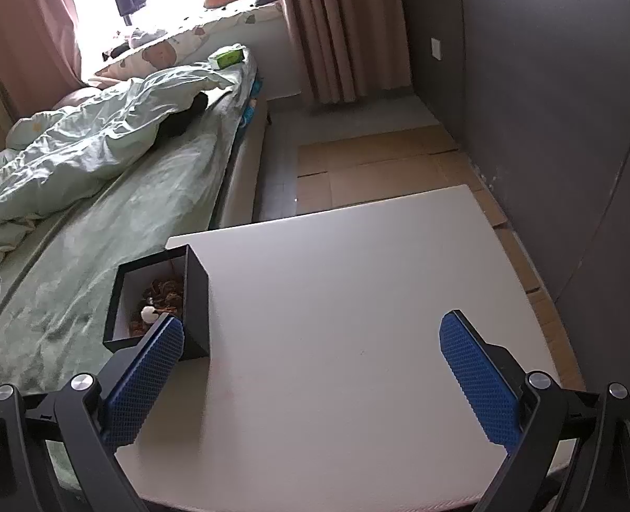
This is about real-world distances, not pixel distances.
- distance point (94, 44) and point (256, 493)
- about 2.719m
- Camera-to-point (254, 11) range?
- about 1.294m
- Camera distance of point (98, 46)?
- about 1.651m
